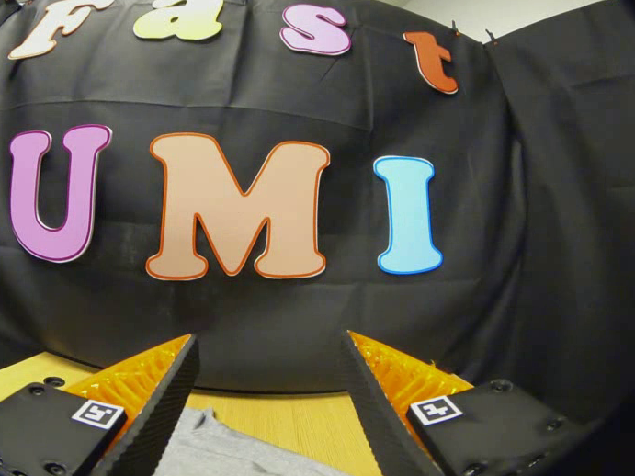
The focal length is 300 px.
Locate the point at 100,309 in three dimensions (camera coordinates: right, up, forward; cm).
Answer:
(-46.5, -19.4, 50.5)

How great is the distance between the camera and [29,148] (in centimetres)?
36.6

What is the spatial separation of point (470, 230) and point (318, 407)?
63.4 cm

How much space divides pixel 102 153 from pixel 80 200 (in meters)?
0.12

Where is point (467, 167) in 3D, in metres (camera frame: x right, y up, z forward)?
(0.456, 0.221, 0.780)

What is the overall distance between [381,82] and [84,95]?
0.77m

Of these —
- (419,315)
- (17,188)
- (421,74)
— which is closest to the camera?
(17,188)

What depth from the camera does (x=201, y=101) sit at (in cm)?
54.1

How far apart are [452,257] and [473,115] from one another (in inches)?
22.08

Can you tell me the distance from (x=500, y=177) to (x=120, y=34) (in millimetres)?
1181

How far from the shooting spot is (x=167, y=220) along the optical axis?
52.5 cm

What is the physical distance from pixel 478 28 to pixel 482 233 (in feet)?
4.24

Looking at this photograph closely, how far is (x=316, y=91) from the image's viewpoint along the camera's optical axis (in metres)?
0.65

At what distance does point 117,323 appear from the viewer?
0.52 metres

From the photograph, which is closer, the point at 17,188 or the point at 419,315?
the point at 17,188

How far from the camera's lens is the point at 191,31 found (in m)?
0.52

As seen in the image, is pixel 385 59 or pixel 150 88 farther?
pixel 385 59

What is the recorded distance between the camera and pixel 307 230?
2.044 feet

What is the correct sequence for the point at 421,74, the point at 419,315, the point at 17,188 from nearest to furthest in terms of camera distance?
the point at 17,188 < the point at 419,315 < the point at 421,74

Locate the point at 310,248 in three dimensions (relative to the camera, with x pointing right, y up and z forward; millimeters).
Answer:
(-15, -26, 624)

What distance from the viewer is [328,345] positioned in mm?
622

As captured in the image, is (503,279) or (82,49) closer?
(82,49)

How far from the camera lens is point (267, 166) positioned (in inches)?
23.32
